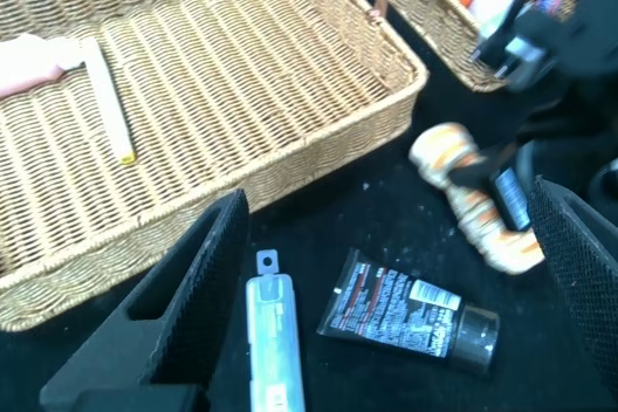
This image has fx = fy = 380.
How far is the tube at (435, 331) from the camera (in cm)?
28.4
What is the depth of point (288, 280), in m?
0.306
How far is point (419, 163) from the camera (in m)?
0.345
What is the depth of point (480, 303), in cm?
32.2
